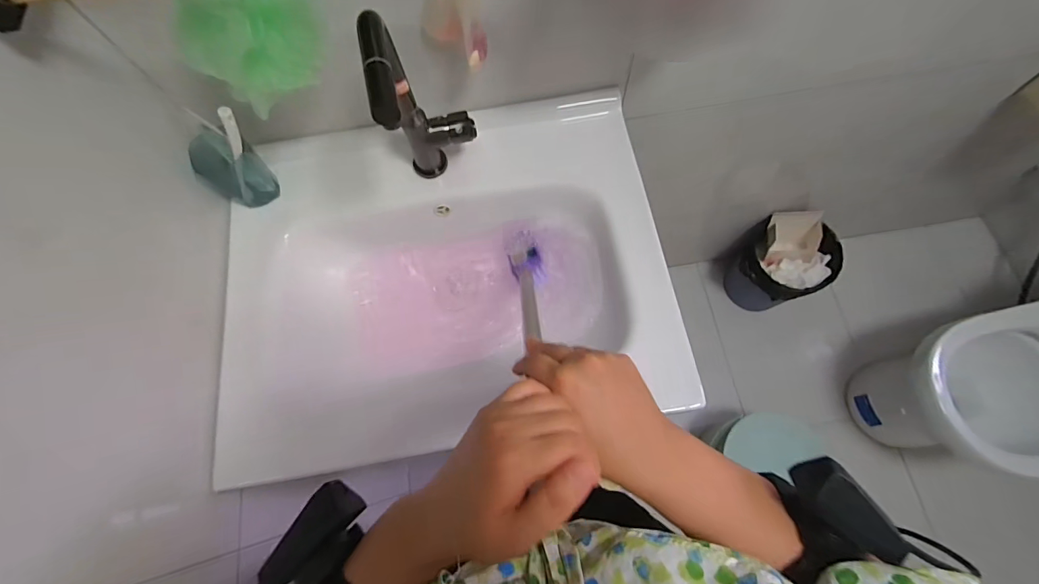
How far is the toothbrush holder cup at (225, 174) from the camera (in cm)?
61.3
